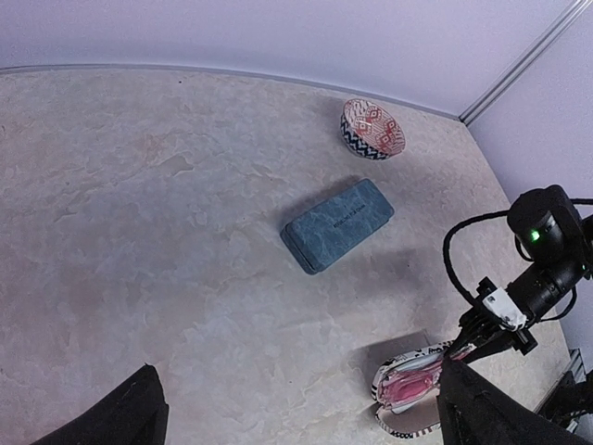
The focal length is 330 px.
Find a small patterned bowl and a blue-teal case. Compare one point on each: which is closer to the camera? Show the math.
Small patterned bowl: pixel (367, 127), depth ≈ 54.5 cm
Blue-teal case: pixel (326, 232), depth ≈ 37.7 cm
Compare the depths: 37.7 < 54.5
Answer: blue-teal case
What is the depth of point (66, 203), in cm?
29.4
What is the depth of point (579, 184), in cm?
59.2
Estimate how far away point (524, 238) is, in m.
0.277
